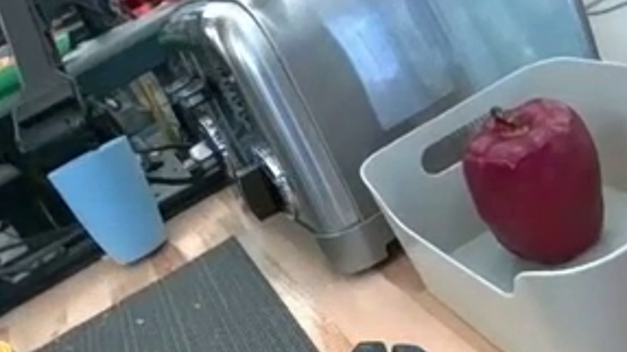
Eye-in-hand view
### How long is the light blue cup at its longest point?
[a] 2in [b] 4in [c] 8in [d] 1in
b

